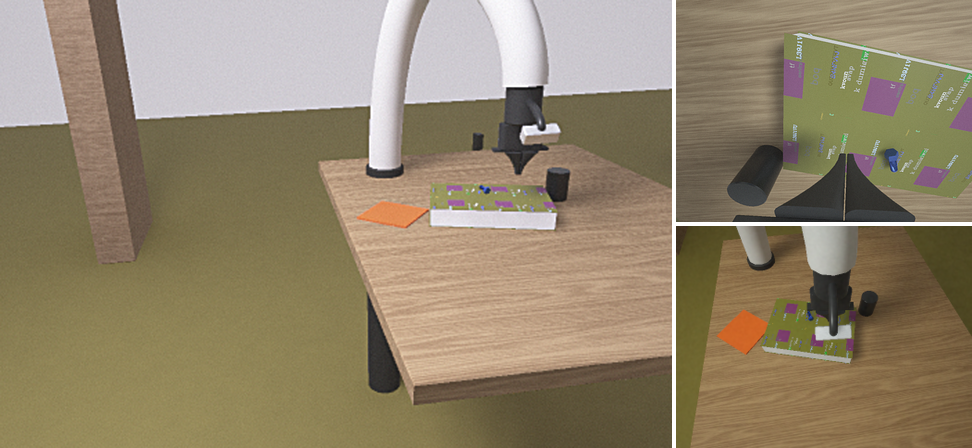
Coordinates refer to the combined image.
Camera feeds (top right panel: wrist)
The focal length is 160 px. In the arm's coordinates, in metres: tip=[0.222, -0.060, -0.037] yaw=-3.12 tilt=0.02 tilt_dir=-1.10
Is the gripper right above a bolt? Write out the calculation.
Bolt: at (892, 158)
Spot straight below the gripper: (848, 122)
Error right in the image ≈ 0.045 m
Error up in the image ≈ -0.032 m
Image right, in the arm's axes = (cos(yaw), sin(yaw)) = (cos(-3.12), sin(-3.12)) = (-1.000, -0.022)
Image up, in the arm's axes = (-sin(yaw), cos(yaw)) = (0.022, -1.000)
Move = error right × image right + error up × image up = 0.045 × (-1.000, -0.022) + (-0.032) × (0.022, -1.000) = (-0.046, 0.031) m
Goal = tip + move = (0.222, -0.060) + (-0.046, 0.031) = (0.176, -0.029) m
Length of the move = √((-0.046)² + 0.031²) = 0.055 m
Lined up (within 0.02 m)? 0.055 ≥ 0.02, so no
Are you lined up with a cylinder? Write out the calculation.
Cylinder: at (757, 176)
Spot straight below the gripper: (848, 122)
Error right in the image ≈ -0.098 m
Error up in the image ≈ -0.068 m
Image right, in the arm's axes = (cos(yaw), sin(yaw)) = (cos(-3.12), sin(-3.12)) = (-1.000, -0.022)
Image up, in the arm's axes = (-sin(yaw), cos(yaw)) = (0.022, -1.000)
Move = error right × image right + error up × image up = -0.098 × (-1.000, -0.022) + (-0.068) × (0.022, -1.000) = (0.097, 0.070) m
Goal = tip + move = (0.222, -0.060) + (0.097, 0.070) = (0.319, 0.010) m
Length of the move = √(0.097² + 0.070²) = 0.120 m
Lined up (within 0.02 m)? 0.120 ≥ 0.02, so no
